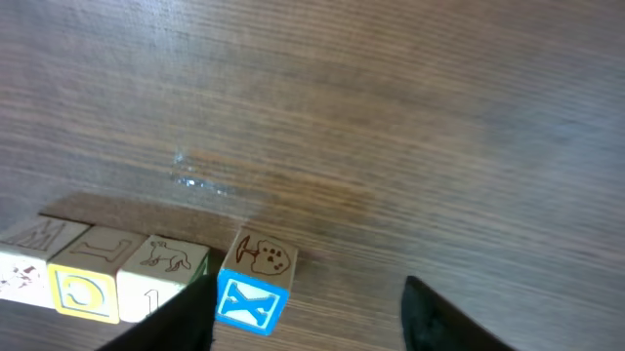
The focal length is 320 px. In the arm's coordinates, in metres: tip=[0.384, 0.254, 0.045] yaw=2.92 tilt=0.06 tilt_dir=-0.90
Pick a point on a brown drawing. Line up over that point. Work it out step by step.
Brown drawing: pixel (163, 253)
Spot straight below the gripper: (315, 205)
Error right in the image ≈ -0.071 m
Error up in the image ≈ -0.023 m
Image right, in the arm's axes = (cos(yaw), sin(yaw)) = (cos(2.92), sin(2.92)) = (-0.976, 0.220)
Image up, in the arm's axes = (-sin(yaw), cos(yaw)) = (-0.220, -0.976)
Move = error right * image right + error up * image up = -0.071 * (-0.976, 0.220) + (-0.023) * (-0.220, -0.976) = (0.074, 0.007) m
Target = tip + move = (0.384, 0.254) + (0.074, 0.007) = (0.458, 0.261) m
Length of the move = sqrt(0.074^2 + 0.007^2) = 0.074 m
Lined up before the move (within 0.02 m)? 0.074 >= 0.02, so no
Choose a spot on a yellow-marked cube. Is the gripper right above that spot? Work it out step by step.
Yellow-marked cube: pixel (83, 267)
Spot straight below the gripper: (315, 205)
Error right in the image ≈ -0.098 m
Error up in the image ≈ -0.020 m
Image right, in the arm's axes = (cos(yaw), sin(yaw)) = (cos(2.92), sin(2.92)) = (-0.976, 0.220)
Image up, in the arm's axes = (-sin(yaw), cos(yaw)) = (-0.220, -0.976)
Move = error right * image right + error up * image up = -0.098 * (-0.976, 0.220) + (-0.020) * (-0.220, -0.976) = (0.100, -0.002) m
Target = tip + move = (0.384, 0.254) + (0.100, -0.002) = (0.484, 0.252) m
Length of the move = sqrt(0.100^2 + (-0.002)^2) = 0.100 m
Lined up (within 0.02 m)? 0.100 >= 0.02, so no
